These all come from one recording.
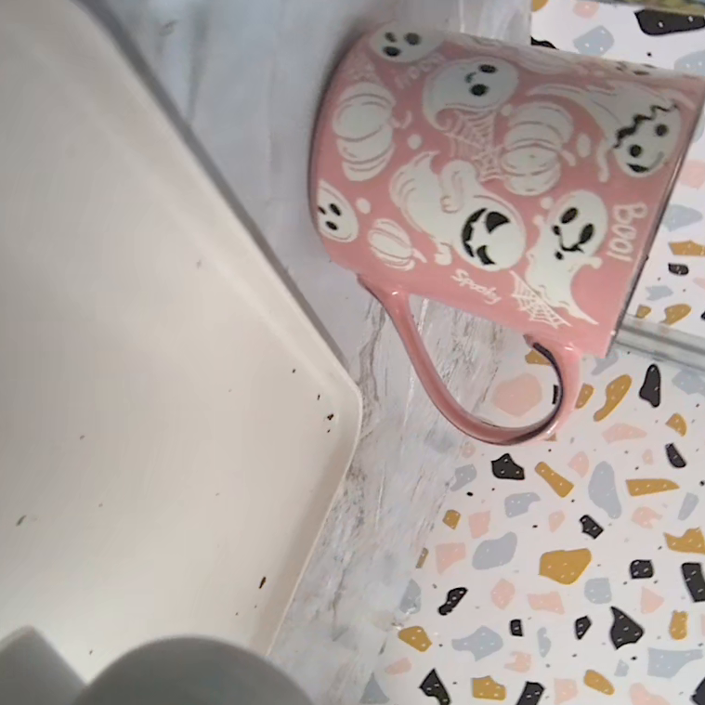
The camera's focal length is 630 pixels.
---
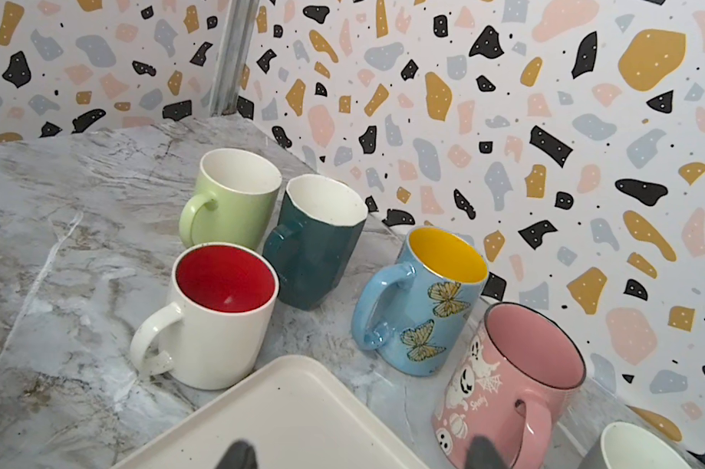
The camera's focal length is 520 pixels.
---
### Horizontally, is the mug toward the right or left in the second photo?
Left.

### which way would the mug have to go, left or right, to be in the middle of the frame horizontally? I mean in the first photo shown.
Left.

